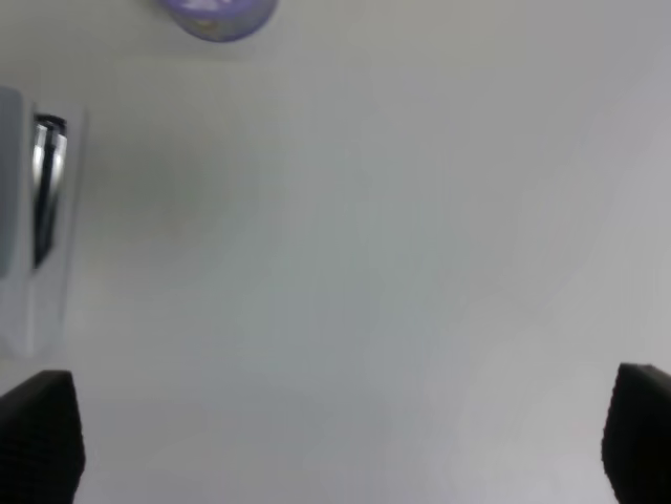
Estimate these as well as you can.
Looking at this frame, should the TCP go left to align with the stapler? True or false?
=> true
tcp to the stapler along the approach axis, how far
Give it in cm. Roughly is fine. Tell me briefly.
=> The gripper's remaining advance to be level with the stapler is 19 centimetres.
